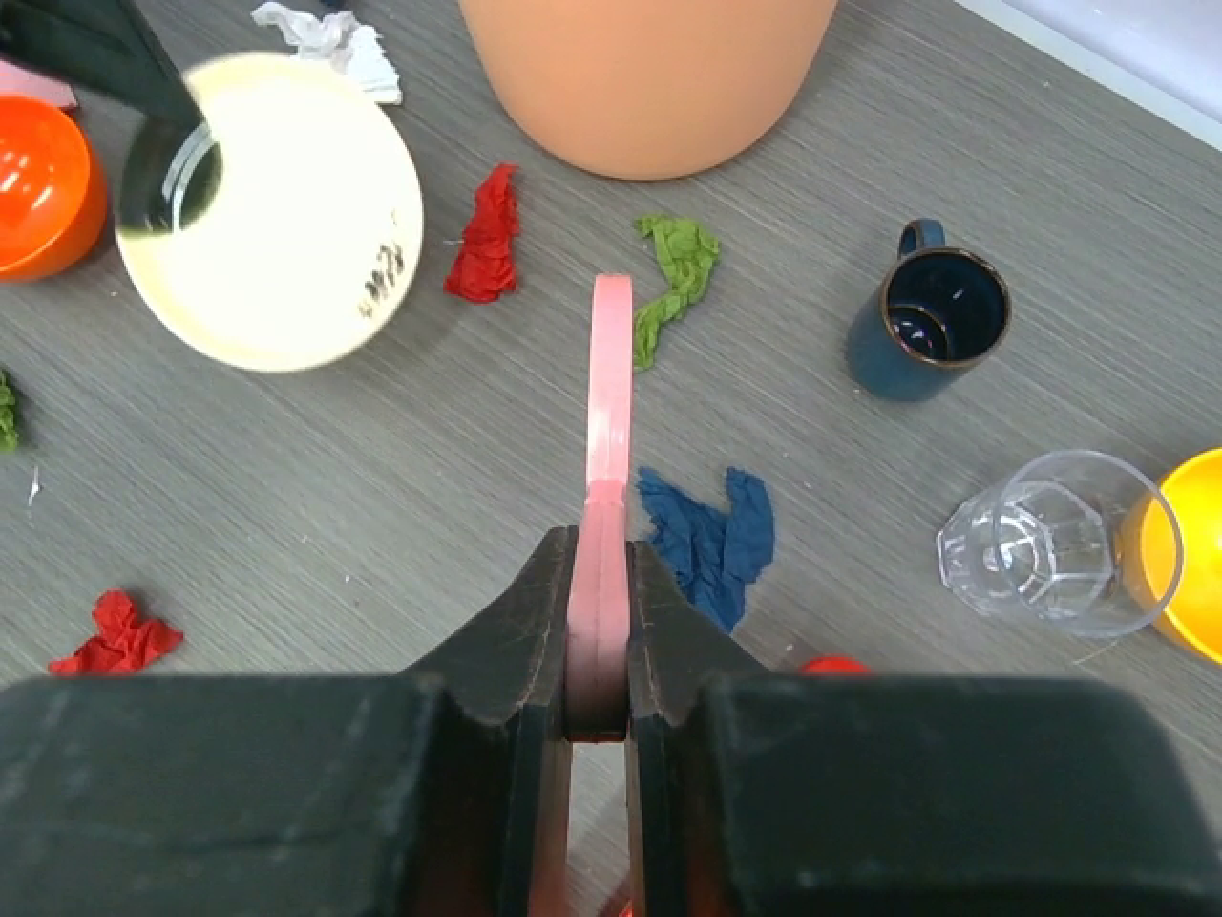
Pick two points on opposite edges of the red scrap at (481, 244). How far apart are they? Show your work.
Actual span ≈ 7.5 cm
Opposite edges: (480, 302), (484, 182)
Span in the image = √((484 - 480)² + (302 - 182)²) = 120 px
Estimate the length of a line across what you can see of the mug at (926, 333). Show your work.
Actual span ≈ 8.5 cm
Opposite edges: (891, 399), (970, 253)
Span in the image = √((970 - 891)² + (399 - 253)²) = 166 px
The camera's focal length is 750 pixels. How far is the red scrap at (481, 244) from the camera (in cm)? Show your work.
Distance = focal length · actual span / span in the image = 750 · 7.5 / 120 = 46.9 cm
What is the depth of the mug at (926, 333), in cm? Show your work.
Distance = focal length · actual span / span in the image = 750 · 8.5 / 166 = 38.4 cm
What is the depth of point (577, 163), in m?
0.45
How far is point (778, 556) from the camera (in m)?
0.42
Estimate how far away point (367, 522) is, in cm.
42.7
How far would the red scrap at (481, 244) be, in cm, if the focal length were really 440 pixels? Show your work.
Distance = focal length · actual span / span in the image = 440 · 7.5 / 120 = 27.5 cm
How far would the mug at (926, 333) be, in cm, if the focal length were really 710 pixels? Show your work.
Distance = focal length · actual span / span in the image = 710 · 8.5 / 166 = 36.4 cm
